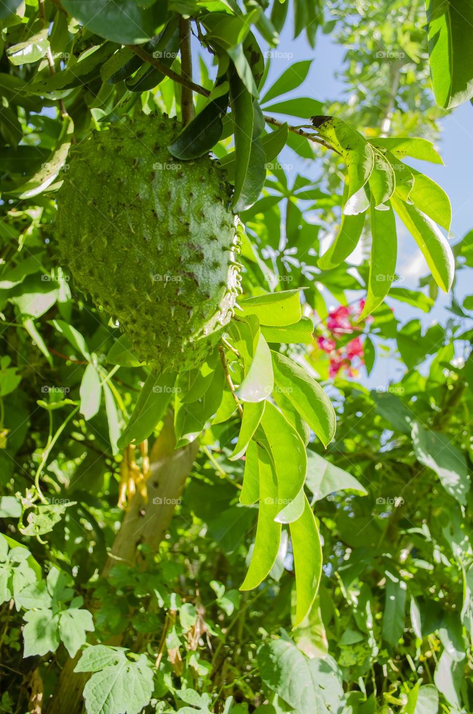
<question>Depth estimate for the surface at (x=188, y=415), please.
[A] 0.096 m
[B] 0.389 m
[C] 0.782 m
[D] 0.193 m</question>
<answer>C</answer>
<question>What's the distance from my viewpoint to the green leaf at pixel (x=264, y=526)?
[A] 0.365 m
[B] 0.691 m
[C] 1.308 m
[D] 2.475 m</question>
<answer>B</answer>
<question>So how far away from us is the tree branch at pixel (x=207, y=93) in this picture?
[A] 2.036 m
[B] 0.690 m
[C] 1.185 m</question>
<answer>B</answer>
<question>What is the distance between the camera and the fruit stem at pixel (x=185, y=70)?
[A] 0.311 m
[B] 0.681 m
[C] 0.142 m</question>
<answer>B</answer>
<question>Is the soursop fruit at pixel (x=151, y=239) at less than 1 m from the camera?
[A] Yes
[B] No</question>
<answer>A</answer>
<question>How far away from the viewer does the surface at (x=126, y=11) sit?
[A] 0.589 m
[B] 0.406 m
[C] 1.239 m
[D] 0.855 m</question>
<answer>A</answer>
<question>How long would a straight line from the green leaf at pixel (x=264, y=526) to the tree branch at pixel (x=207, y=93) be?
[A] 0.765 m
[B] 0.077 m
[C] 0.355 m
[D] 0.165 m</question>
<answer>C</answer>
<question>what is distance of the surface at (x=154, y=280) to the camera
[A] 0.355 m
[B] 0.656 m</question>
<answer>B</answer>
